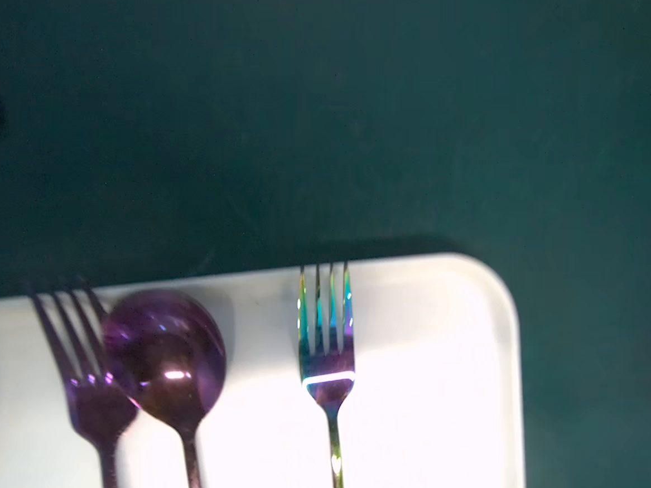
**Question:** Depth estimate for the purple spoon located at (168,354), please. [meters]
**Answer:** 0.142 meters or so.

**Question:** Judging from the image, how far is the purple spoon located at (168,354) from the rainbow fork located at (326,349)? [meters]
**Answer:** 0.059 meters or so.

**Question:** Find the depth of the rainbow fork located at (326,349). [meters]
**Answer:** It's 0.159 meters away.

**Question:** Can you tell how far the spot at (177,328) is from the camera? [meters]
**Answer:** Depth: 0.143 meters.

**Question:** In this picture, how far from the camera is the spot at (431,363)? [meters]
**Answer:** 0.167 meters from the camera.

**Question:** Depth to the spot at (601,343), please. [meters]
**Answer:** Depth: 0.177 meters.

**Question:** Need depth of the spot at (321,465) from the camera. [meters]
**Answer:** Close to 0.164 meters.

